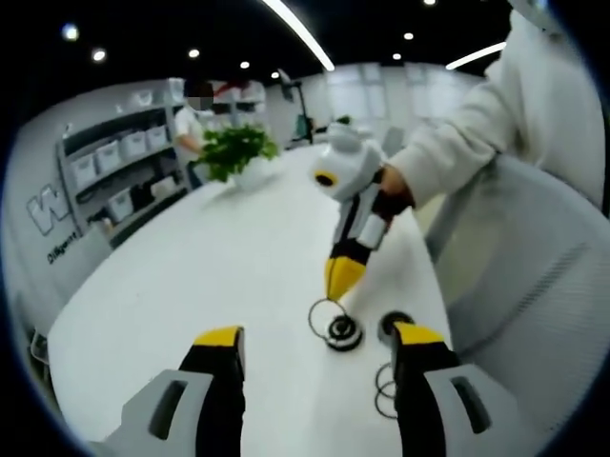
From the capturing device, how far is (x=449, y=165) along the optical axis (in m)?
0.215

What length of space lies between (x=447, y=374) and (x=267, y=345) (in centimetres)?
21.4

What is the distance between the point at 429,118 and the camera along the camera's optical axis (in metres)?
3.810

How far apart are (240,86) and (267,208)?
12.916 feet

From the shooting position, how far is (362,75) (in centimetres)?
373.9

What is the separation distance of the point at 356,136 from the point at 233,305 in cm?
28.8

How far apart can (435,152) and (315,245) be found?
263 millimetres

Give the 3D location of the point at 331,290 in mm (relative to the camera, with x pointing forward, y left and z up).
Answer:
(206, -20, -61)

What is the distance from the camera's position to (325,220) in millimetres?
458

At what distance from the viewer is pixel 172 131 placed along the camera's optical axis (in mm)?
1716

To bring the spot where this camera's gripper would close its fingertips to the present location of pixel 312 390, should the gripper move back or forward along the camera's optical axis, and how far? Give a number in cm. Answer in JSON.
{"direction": "forward", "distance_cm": 4.4}

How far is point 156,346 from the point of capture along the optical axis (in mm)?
212

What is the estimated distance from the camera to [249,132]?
0.713 m

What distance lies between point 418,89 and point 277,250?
5.412m

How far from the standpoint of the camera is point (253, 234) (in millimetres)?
466

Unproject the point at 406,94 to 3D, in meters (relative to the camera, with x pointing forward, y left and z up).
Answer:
(3.681, -2.297, 3.379)

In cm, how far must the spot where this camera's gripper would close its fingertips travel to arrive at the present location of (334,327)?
10.0

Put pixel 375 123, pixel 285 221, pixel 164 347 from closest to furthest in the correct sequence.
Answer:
pixel 164 347 → pixel 285 221 → pixel 375 123

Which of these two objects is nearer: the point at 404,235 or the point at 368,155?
the point at 368,155

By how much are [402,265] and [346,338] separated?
15.8cm

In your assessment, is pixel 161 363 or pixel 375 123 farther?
pixel 375 123

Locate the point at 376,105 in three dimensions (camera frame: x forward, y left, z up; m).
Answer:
(4.059, -1.587, 3.142)

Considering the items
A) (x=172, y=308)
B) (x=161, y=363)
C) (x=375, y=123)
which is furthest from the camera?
(x=375, y=123)

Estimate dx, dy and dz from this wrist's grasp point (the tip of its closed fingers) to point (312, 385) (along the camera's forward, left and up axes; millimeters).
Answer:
(49, 4, -97)

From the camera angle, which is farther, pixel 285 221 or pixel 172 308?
pixel 285 221

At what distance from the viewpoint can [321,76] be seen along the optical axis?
13.108ft

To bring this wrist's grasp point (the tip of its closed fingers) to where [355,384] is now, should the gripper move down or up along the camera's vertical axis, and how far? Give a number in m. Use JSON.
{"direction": "down", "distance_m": 0.093}
